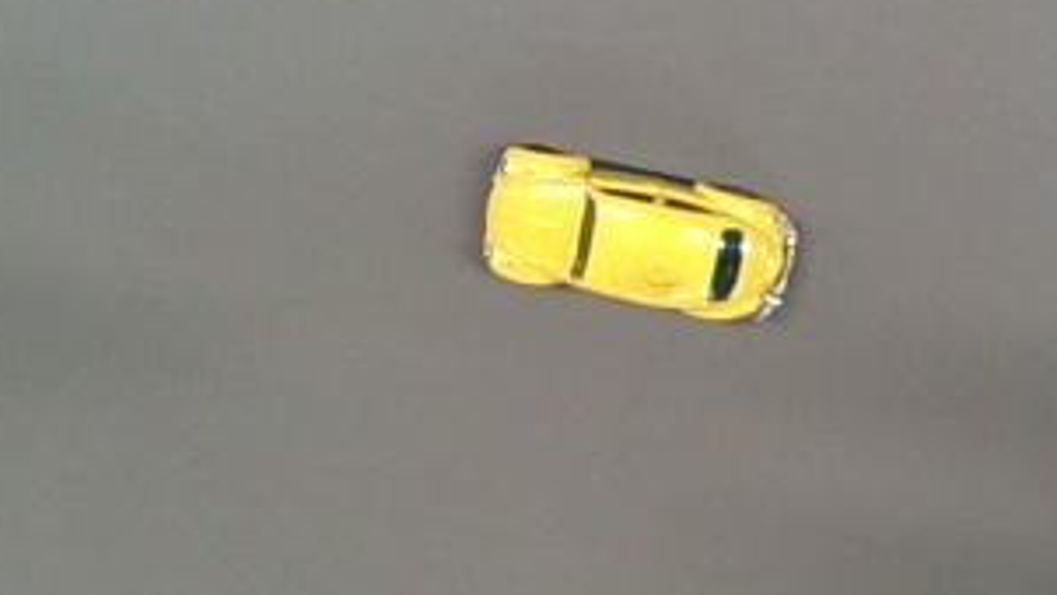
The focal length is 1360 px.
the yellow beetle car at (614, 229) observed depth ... 0.460 m
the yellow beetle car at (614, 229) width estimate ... 0.044 m
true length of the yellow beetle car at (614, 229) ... 0.107 m
